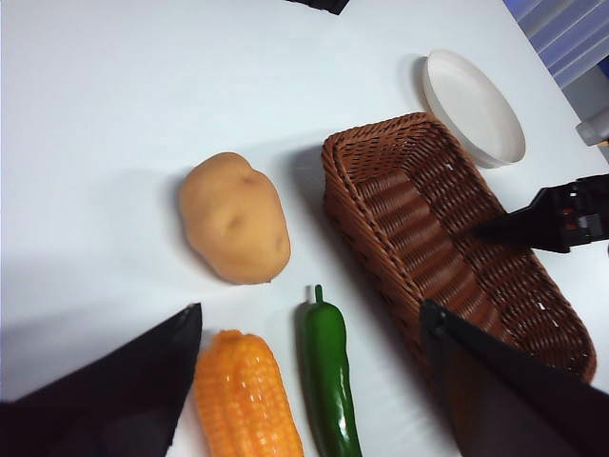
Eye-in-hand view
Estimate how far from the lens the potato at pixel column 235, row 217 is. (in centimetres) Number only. 26.9
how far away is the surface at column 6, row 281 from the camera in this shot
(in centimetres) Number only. 24.2
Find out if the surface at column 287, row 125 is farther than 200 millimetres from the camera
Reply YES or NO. YES.
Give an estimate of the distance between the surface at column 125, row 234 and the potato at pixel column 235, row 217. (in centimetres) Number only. 8.2
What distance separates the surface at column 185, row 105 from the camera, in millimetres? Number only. 369
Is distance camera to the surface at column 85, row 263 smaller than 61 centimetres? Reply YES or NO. YES.
